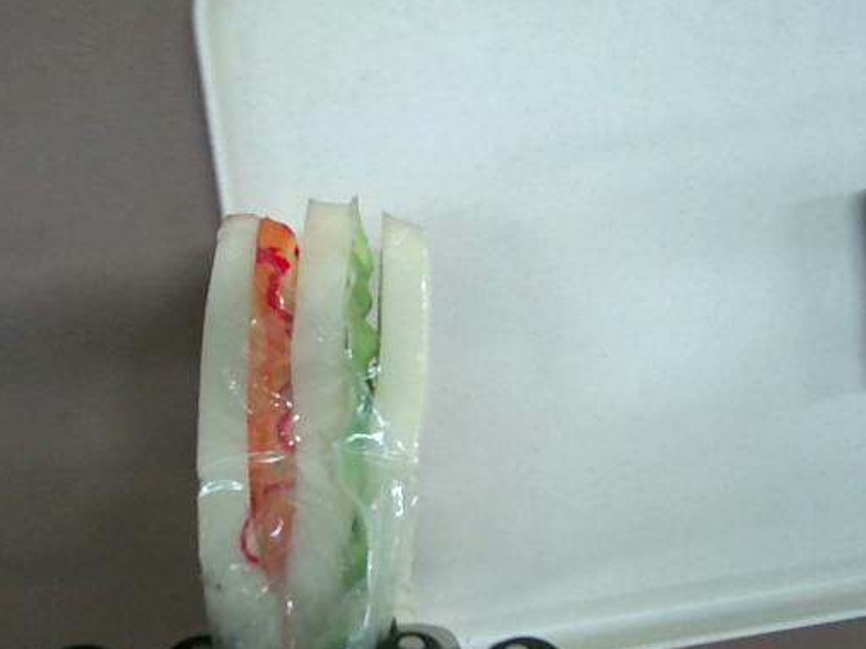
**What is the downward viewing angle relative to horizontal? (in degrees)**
roughly 77°

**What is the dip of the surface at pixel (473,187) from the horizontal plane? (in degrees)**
roughly 0°

